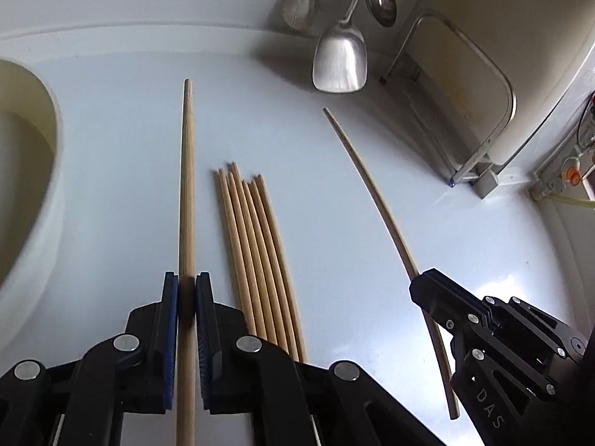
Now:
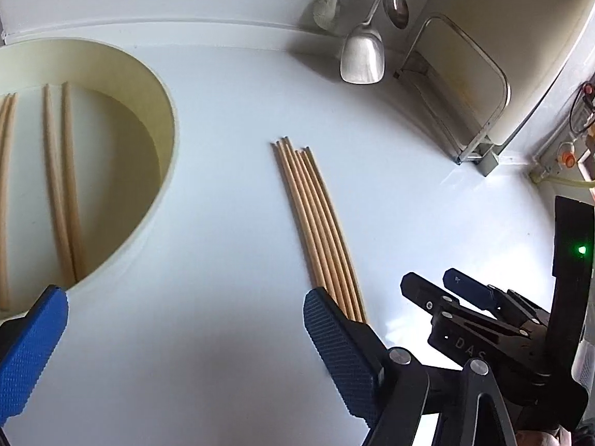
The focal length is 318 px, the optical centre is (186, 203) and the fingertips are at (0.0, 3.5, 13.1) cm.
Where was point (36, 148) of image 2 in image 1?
out of view
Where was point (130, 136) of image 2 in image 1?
[34, 164]
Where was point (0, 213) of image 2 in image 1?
out of view
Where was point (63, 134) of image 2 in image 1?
out of view
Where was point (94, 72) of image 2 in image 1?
[9, 93]
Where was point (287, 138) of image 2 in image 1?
[235, 164]
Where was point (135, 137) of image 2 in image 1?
[39, 166]
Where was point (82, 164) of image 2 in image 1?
out of view
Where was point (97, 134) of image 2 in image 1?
[5, 163]
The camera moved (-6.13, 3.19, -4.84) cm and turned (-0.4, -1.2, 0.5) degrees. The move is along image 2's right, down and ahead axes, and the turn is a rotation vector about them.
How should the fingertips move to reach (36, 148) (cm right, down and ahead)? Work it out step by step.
Match in image 1: out of view, so can't triangulate
Depth by eye ~ 26.5 cm
Right of the camera ~ -13.7 cm
Down from the camera ~ -5.0 cm
Offset = (right, down, depth) - fingertips = (-13.7, -5.0, 26.5) - (0.0, 3.5, 13.1) = (-13.7, -8.5, 13.4) cm
Between the fingers? no
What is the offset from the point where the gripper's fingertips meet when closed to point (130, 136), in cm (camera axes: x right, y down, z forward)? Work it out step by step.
Match in image 1: (34, 164)
Lens distortion: too large to triangulate
Depth by eye ~ 28.1 cm
Right of the camera ~ -5.1 cm
Down from the camera ~ -6.1 cm
Offset = (right, down, depth) - fingertips = (-5.1, -6.1, 28.1) - (0.0, 3.5, 13.1) = (-5.1, -9.6, 15.0) cm
Between the fingers? no
